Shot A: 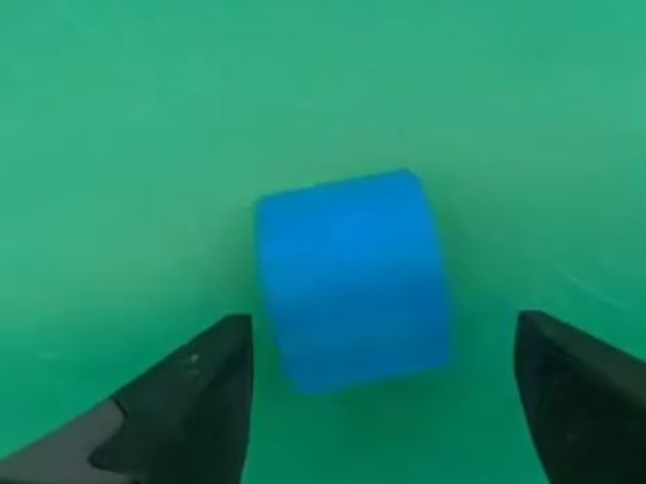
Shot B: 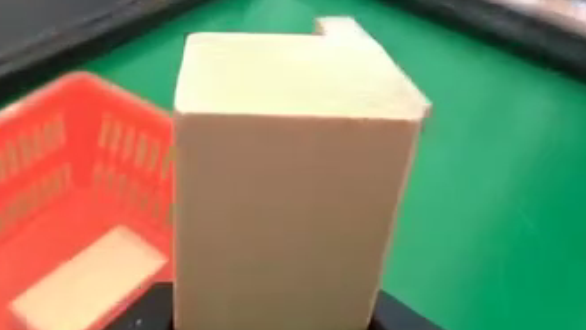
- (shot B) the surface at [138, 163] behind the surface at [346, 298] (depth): 16.5 centimeters
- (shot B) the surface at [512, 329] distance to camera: 27.5 centimeters
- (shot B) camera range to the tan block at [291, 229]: 7.8 centimeters
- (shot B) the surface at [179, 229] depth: 7.7 centimeters
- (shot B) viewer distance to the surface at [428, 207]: 32.9 centimeters
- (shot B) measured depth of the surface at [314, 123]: 7.1 centimeters
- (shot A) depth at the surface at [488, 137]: 13.0 centimeters
